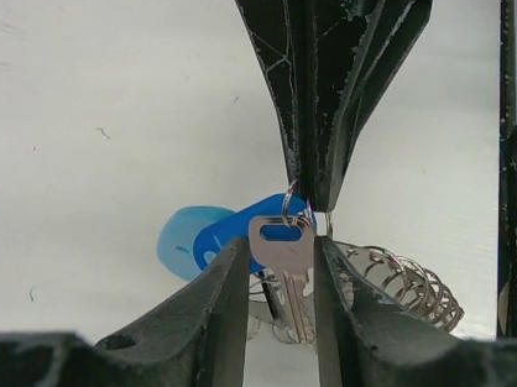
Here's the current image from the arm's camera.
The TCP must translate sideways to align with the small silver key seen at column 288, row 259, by 0.3 centimetres right.
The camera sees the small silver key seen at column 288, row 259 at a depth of 15.4 centimetres.
